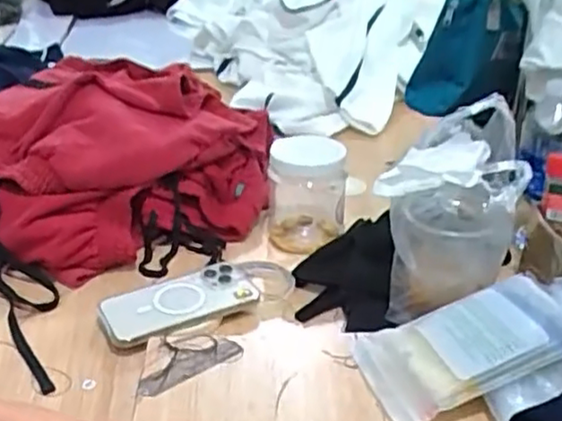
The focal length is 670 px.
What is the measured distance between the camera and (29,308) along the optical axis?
71.6 centimetres

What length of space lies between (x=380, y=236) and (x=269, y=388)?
0.286 metres

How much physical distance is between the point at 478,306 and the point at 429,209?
0.096 metres

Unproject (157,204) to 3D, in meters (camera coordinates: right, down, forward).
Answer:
(-0.151, -0.007, 0.813)

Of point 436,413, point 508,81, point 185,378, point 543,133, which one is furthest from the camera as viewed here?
point 508,81

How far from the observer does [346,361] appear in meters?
0.594

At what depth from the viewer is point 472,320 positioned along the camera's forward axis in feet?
1.889

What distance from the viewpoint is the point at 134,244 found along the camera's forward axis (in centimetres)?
79.8

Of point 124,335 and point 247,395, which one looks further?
point 124,335

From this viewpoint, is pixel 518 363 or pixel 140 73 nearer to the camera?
pixel 518 363

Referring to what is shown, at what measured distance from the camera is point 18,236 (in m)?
0.731

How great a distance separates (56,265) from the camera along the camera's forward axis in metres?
0.752

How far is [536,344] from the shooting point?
53.9 centimetres

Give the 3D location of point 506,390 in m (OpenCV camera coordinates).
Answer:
(0.175, 0.140, 0.528)

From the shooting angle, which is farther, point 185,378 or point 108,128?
point 108,128

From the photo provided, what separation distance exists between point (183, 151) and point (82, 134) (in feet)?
0.408

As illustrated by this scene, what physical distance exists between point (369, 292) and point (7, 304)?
1.298 feet

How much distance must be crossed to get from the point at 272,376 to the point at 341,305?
0.532ft

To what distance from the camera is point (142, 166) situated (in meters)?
0.802

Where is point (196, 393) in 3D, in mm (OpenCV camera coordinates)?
(-71, 153, 558)

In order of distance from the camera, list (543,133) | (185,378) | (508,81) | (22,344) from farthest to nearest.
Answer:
(508,81)
(543,133)
(22,344)
(185,378)

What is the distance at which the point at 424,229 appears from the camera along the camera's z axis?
636mm

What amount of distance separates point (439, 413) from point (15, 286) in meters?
0.487
